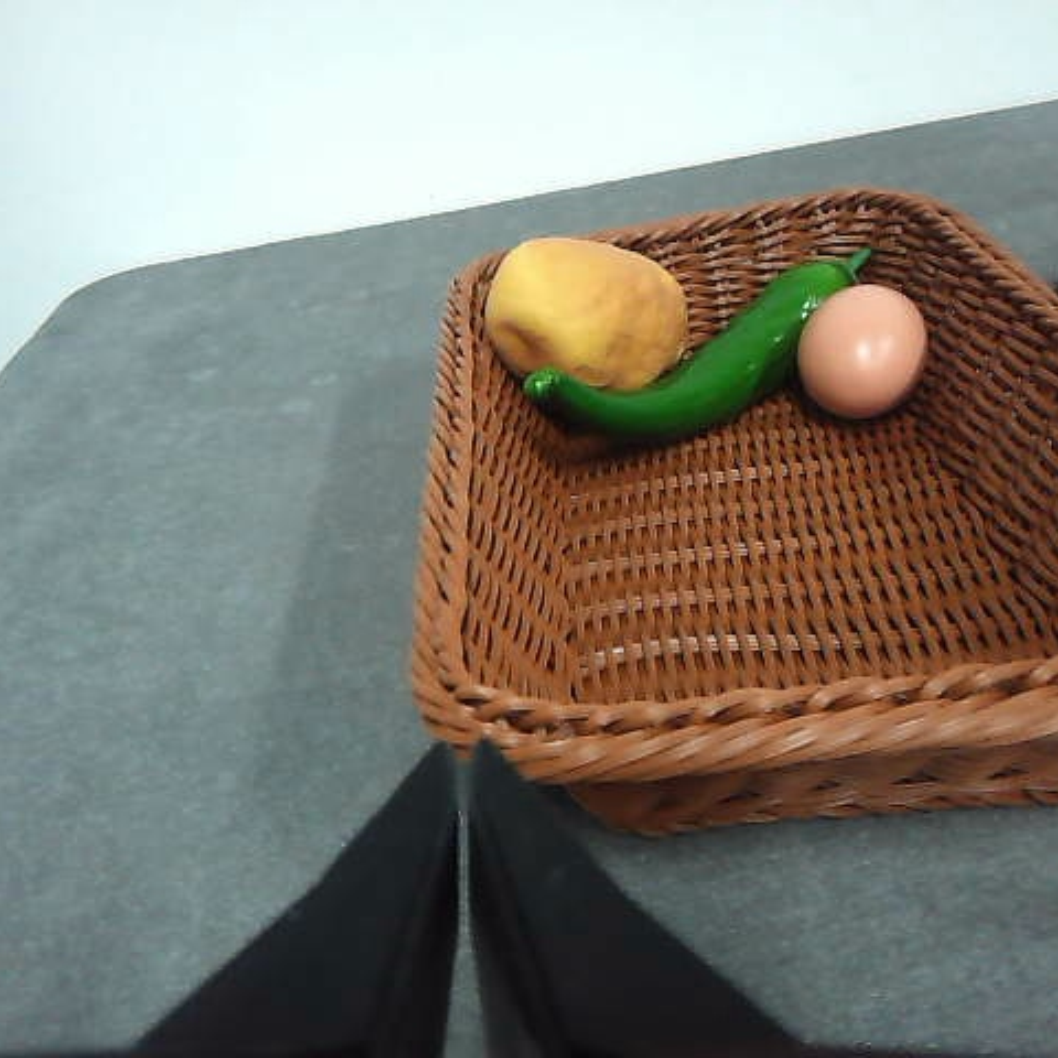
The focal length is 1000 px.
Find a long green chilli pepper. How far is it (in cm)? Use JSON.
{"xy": [702, 382], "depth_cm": 36.5}
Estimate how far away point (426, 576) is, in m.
0.247
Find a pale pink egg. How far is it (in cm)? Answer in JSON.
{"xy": [865, 351], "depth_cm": 34.4}
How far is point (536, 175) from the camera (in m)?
0.702
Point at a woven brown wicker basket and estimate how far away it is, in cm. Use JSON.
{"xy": [713, 730], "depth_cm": 19.1}
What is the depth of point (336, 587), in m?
0.356
